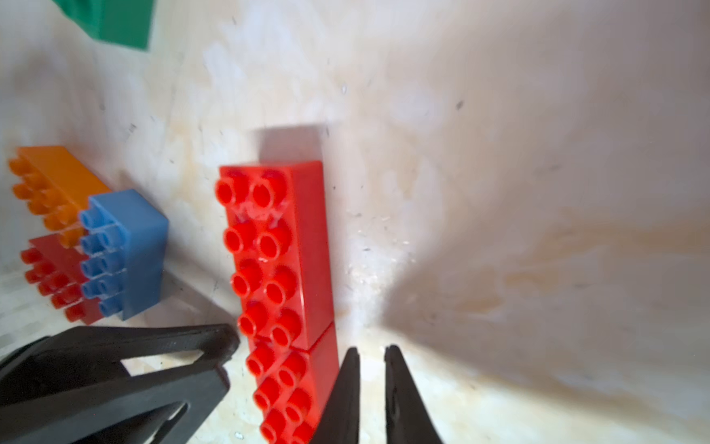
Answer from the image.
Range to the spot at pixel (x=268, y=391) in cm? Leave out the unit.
11.9
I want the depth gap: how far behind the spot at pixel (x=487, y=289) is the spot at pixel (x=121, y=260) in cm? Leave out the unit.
6.0
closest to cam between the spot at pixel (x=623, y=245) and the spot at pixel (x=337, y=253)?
spot at pixel (x=623, y=245)
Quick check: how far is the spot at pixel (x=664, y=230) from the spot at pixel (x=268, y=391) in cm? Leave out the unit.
14.3
